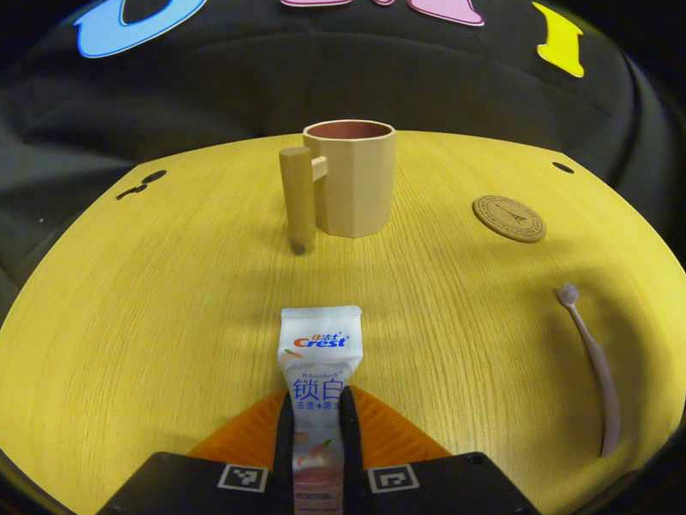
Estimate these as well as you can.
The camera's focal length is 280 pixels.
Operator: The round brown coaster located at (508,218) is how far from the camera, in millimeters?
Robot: 273
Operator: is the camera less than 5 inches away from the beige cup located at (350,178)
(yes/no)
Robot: No.
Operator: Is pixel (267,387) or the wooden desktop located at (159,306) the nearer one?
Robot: pixel (267,387)
